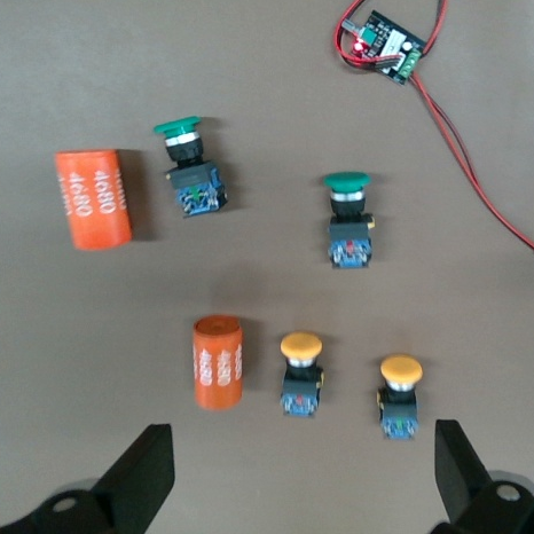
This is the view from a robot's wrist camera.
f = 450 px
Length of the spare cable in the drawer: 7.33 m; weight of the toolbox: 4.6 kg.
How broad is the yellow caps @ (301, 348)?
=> Probably around 0.040 m.
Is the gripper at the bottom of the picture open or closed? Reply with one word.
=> Open
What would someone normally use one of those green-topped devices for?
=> It is a push button, pressed by hand to switch or trigger something in an electrical circuit.
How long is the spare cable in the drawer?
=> 7.33 m
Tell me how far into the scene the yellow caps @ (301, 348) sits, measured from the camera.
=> Roughly 0.414 m from the viewpoint.
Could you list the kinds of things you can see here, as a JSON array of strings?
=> ["orange cylinders with white printing", "push buttons with green tops", "push buttons with yellow tops", "small circuit board", "red and black wires", "black gripper fingers"]
